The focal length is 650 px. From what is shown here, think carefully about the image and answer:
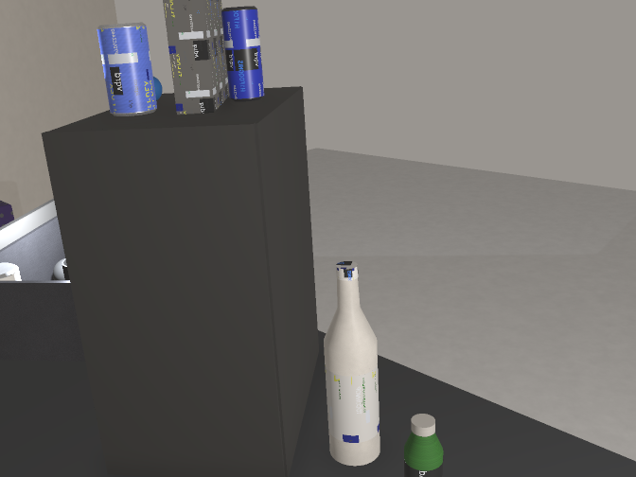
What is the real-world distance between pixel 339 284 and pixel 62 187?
0.383m

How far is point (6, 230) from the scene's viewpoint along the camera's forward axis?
1.052m

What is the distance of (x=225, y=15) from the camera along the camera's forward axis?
0.934m

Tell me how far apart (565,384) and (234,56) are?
2025 millimetres

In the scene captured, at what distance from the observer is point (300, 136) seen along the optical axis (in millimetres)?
1085

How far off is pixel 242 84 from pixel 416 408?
59.2 cm

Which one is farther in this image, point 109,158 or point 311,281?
point 311,281

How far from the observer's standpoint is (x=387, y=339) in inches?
113.41

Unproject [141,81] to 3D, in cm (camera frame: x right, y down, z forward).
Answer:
(-24.3, -21.5, 88.6)

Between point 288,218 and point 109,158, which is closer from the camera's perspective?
point 109,158

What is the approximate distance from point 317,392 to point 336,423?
204 mm

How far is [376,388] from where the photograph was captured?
934 mm

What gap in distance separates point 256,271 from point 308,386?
1.267 feet

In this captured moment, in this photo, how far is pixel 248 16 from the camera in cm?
93.2

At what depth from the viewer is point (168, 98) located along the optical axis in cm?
107.1

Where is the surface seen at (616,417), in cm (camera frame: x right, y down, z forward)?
(102.3, 61.6, 226.7)

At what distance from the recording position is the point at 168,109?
3.086ft

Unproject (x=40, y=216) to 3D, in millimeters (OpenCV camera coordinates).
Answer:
(-500, -40, 1153)

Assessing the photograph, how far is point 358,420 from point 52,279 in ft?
2.054

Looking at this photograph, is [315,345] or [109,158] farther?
[315,345]

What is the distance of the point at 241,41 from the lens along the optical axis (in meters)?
0.939

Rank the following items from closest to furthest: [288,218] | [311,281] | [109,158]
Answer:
1. [109,158]
2. [288,218]
3. [311,281]

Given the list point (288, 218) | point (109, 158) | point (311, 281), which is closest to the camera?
point (109, 158)
